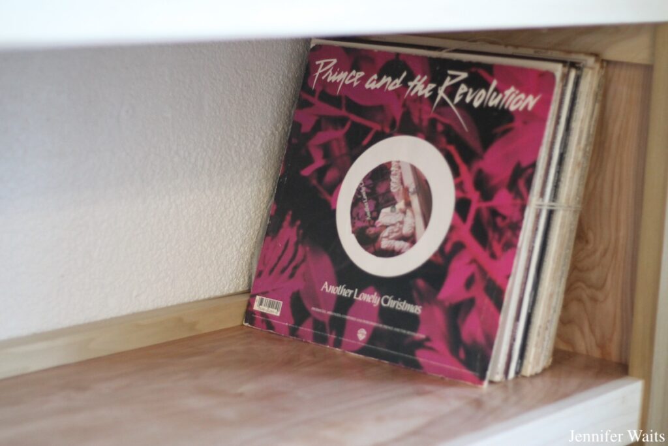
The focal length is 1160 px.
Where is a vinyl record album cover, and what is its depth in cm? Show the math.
Pixel: (402, 203)
Opposite edges: (349, 350), (456, 56)
Apparent size = √((456 − 349)² + (350 − 56)²) = 313 px
Physical size ≈ 31.2 cm
Distance = focal length × physical size / apparent size = 1160 × 31.2 / 313 = 115.6 cm
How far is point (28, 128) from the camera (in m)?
1.078
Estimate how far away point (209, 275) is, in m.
1.257
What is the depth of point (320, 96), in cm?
123.8
